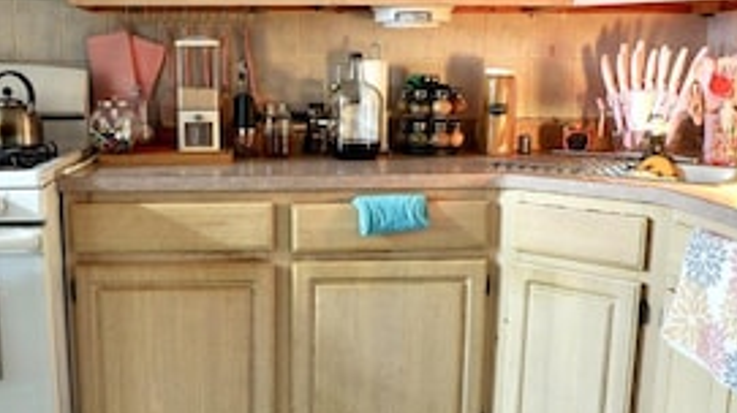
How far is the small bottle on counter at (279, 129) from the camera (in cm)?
270.8
